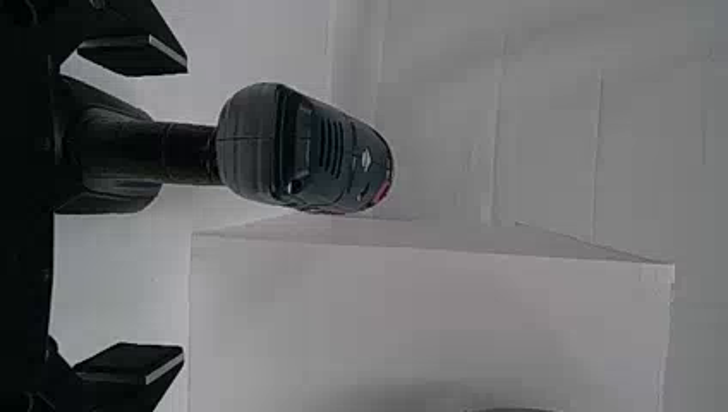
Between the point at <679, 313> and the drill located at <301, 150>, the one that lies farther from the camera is the point at <679, 313>.
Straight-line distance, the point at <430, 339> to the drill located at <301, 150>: twenty-four centimetres.
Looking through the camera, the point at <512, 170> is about eighty-six centimetres away.
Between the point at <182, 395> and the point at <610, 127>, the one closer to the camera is the point at <182, 395>.
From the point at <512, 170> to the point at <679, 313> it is fifty centimetres.
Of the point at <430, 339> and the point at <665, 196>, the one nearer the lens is the point at <430, 339>.
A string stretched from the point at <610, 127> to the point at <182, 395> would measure ninety-five centimetres.
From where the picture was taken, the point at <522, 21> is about eighty-five centimetres away.
